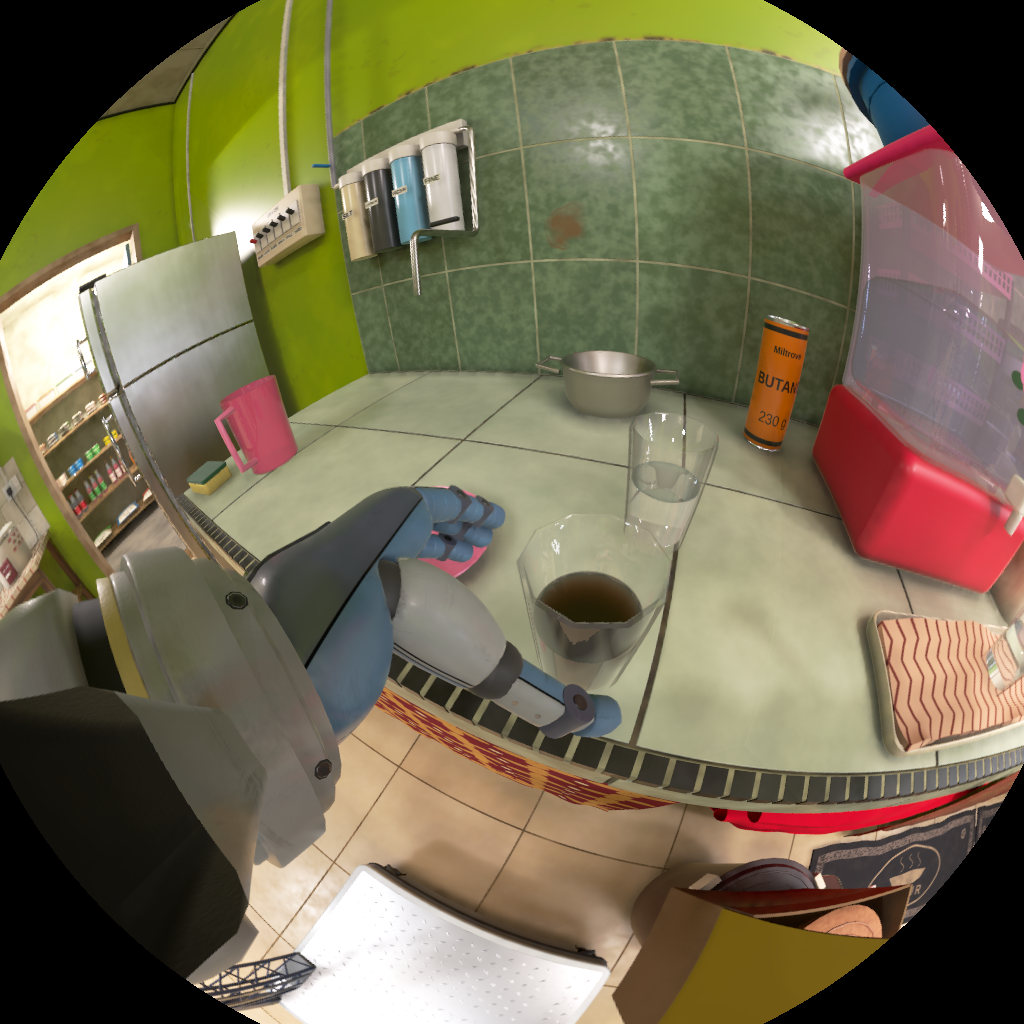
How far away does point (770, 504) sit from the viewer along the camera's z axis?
12.32 inches

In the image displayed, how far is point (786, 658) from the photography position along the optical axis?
7.15 inches

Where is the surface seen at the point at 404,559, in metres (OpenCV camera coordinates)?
(-0.027, 0.012, 0.083)

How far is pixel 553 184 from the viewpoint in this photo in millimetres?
414

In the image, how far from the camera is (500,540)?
0.31m

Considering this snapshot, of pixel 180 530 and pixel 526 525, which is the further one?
pixel 180 530

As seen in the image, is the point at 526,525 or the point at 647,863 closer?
the point at 526,525

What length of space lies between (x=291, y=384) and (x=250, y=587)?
1425 mm

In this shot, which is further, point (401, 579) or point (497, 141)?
point (497, 141)

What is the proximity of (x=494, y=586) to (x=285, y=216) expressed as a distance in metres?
1.11

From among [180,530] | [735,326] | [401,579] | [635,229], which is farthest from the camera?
[180,530]

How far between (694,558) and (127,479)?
4.39 m

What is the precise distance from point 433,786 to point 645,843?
588 millimetres

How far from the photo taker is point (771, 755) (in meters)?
0.13

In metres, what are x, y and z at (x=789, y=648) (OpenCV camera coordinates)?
(0.211, 0.104, 0.187)

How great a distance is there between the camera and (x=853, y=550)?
24.1cm

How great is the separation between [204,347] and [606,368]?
4.006 feet

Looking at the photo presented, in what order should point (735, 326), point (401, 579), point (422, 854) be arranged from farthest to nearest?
point (422, 854), point (735, 326), point (401, 579)

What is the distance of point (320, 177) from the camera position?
51.0 centimetres

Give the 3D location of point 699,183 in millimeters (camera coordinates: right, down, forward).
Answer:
(306, -536, 314)

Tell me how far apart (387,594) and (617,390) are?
45.7 centimetres

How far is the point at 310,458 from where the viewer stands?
1.610 feet

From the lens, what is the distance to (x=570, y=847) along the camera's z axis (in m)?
0.56
